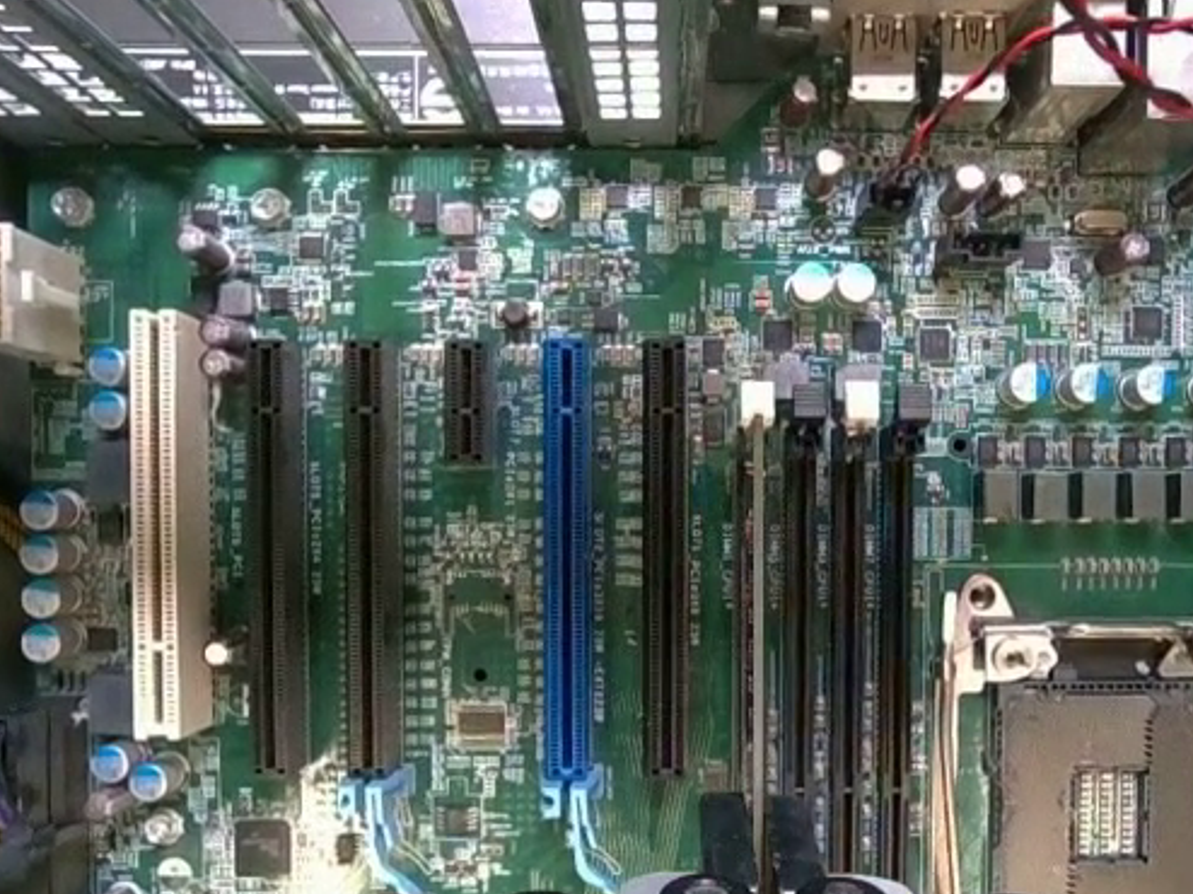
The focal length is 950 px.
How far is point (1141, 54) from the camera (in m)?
0.171
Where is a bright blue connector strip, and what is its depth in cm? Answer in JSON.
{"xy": [561, 569], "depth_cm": 19.6}
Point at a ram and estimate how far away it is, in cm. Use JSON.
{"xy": [754, 619], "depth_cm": 19.2}
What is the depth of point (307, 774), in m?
0.202
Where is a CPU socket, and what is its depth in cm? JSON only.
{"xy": [1109, 796], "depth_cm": 20.4}
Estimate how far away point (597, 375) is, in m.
0.201
